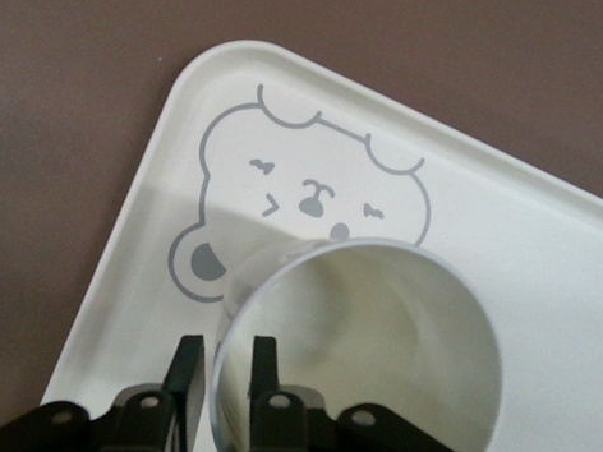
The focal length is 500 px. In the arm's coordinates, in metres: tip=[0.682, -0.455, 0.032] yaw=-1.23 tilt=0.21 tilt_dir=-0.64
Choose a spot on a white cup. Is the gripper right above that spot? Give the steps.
White cup: pixel (374, 323)
Spot straight below the gripper: (227, 382)
Error right in the picture ≈ 0.059 m
Error up in the picture ≈ 0.013 m
Picture right, in the arm's axes = (cos(yaw), sin(yaw)) = (cos(-1.23), sin(-1.23)) = (0.334, -0.942)
Picture up, in the arm's axes = (-sin(yaw), cos(yaw)) = (0.942, 0.334)
Move = error right × picture right + error up × picture up = 0.059 × (0.334, -0.942) + 0.013 × (0.942, 0.334) = (0.032, -0.051) m
Target = tip + move = (0.682, -0.455) + (0.032, -0.051) = (0.714, -0.506) m
Distance to move = √(0.032² + (-0.051)²) = 0.060 m
Lined up (within 0.02 m)? 0.060 ≥ 0.02, so no
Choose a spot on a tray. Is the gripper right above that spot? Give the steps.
Tray: pixel (263, 133)
Spot straight below the gripper: (227, 382)
Error right in the picture ≈ 0.020 m
Error up in the picture ≈ 0.089 m
Picture right, in the arm's axes = (cos(yaw), sin(yaw)) = (cos(-1.23), sin(-1.23)) = (0.334, -0.942)
Picture up, in the arm's axes = (-sin(yaw), cos(yaw)) = (0.942, 0.334)
Move = error right × picture right + error up × picture up = 0.020 × (0.334, -0.942) + 0.089 × (0.942, 0.334) = (0.091, 0.011) m
Target = tip + move = (0.682, -0.455) + (0.091, 0.011) = (0.773, -0.444) m
Distance to move = √(0.091² + 0.011²) = 0.092 m
Lined up (within 0.02 m)? 0.092 ≥ 0.02, so no
